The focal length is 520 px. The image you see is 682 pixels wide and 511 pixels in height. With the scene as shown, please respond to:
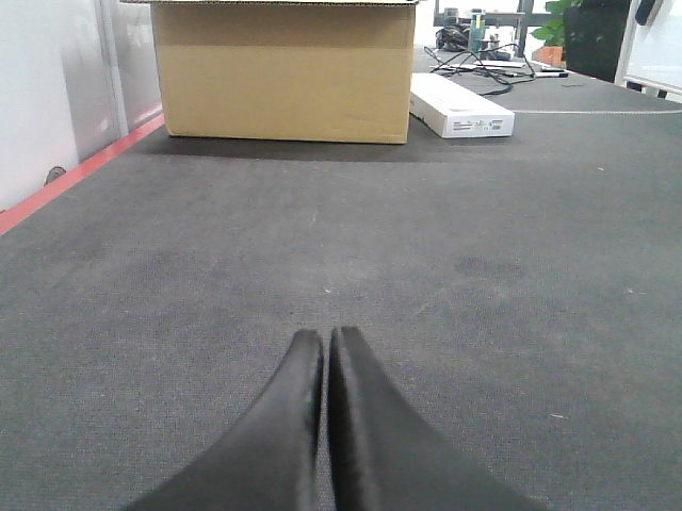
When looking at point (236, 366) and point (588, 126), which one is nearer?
point (236, 366)

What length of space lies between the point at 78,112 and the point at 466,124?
0.705m

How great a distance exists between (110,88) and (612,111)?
1.145 metres

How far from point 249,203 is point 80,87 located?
453mm

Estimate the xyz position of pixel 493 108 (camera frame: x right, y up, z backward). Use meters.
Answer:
(0.327, 0.250, -1.070)

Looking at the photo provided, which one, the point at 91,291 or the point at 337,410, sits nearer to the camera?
the point at 337,410

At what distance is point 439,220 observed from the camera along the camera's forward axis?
0.643 metres

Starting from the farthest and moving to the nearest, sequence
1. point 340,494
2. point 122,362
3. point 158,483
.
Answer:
point 122,362
point 158,483
point 340,494

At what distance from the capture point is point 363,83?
0.939 metres

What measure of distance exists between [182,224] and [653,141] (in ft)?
2.967

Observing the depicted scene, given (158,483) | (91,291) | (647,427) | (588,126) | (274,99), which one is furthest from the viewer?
(588,126)

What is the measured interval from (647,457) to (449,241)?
1.010ft

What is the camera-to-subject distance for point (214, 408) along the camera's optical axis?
1.128 ft

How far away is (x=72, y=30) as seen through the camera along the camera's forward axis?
0.895 meters

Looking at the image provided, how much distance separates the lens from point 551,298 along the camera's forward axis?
47.6 cm

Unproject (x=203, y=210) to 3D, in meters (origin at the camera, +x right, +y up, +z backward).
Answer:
(-0.163, 0.027, -0.669)

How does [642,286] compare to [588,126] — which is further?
[588,126]

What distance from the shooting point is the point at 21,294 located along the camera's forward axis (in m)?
0.472

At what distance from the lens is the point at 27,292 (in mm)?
474

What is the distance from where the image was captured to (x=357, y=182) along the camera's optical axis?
2.553 feet

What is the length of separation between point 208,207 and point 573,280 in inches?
17.01

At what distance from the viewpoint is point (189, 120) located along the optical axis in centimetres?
99.1

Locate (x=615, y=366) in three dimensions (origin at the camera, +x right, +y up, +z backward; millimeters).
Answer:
(207, -99, -389)
